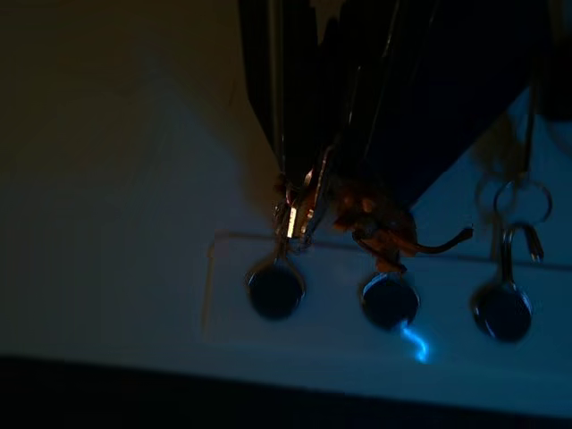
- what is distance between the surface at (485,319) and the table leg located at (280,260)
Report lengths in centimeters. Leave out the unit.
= table leg not found
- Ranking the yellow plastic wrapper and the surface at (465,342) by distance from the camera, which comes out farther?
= can't see any yellow plastic wrapper
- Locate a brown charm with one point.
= (375,215)
